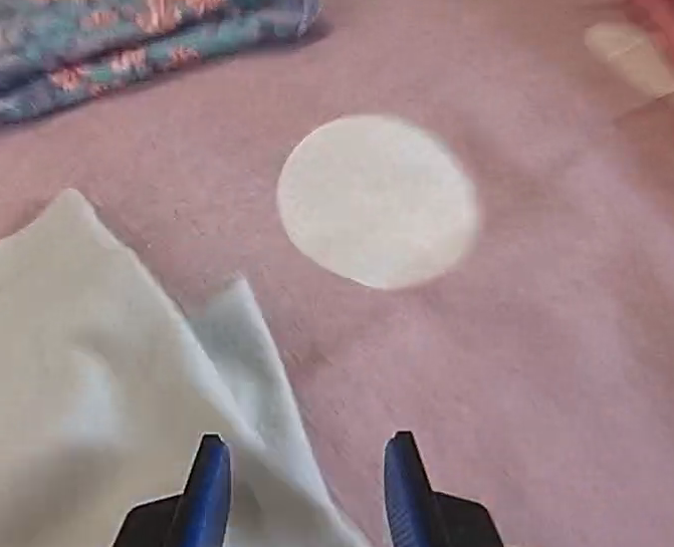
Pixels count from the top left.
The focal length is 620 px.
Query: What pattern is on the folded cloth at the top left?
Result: Pinkish flowers on blue-green
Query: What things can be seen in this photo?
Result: A pale cloth, a folded patterned cloth, a pink fabric surface with a white round spot, and two gripper fingers.
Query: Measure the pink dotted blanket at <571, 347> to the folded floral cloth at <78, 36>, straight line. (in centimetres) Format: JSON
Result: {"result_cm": 21.3}
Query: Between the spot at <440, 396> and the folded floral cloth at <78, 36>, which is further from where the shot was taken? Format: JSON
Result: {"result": "folded floral cloth at <78, 36>"}
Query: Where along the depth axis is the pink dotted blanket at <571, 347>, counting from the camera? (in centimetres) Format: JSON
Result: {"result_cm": 18.7}
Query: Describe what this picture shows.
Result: A gripper is held over a pink fabric surface with a large white spot, with a pale cloth at the lower left and a folded floral cloth at the top left.
